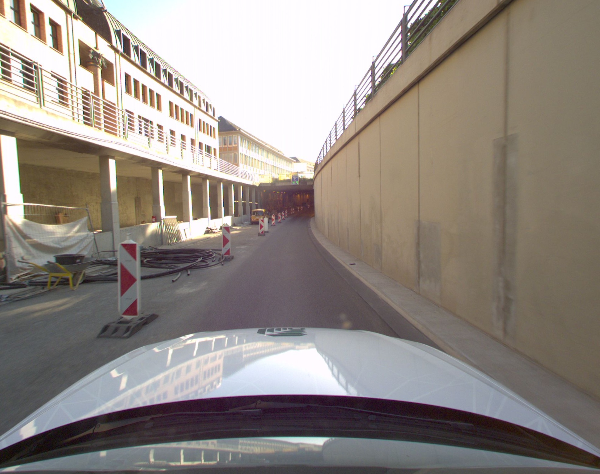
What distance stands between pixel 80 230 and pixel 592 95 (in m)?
11.4

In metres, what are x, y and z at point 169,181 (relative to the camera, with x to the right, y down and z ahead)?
(-12.16, -5.02, 26.02)

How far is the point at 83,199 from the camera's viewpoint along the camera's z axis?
15.3 m

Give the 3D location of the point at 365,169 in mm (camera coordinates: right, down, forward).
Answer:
(1826, -1936, 8487)

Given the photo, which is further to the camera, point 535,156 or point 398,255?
point 398,255

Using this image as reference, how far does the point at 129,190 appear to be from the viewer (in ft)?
64.7

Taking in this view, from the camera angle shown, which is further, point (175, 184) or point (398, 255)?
point (175, 184)

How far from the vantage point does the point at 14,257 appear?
6.27 meters

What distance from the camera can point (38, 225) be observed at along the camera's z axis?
7408 millimetres

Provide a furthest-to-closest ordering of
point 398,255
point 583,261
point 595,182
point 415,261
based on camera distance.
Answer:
point 398,255
point 415,261
point 583,261
point 595,182

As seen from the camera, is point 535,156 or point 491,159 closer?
point 535,156

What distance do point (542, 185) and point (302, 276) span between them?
212 inches

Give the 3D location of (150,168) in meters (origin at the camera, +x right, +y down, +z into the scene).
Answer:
(-8.68, -3.88, 16.10)

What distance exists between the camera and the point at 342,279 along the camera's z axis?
7230mm

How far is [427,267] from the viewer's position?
202 inches

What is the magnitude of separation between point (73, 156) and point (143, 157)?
251 cm

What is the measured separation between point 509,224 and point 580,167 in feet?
2.92

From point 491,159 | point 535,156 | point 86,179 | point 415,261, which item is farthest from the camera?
point 86,179

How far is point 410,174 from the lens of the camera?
557cm

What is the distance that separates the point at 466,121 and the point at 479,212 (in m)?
1.17

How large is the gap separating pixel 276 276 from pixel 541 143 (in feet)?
18.9

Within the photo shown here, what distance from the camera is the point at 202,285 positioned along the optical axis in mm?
6473

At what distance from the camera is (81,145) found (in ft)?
27.9
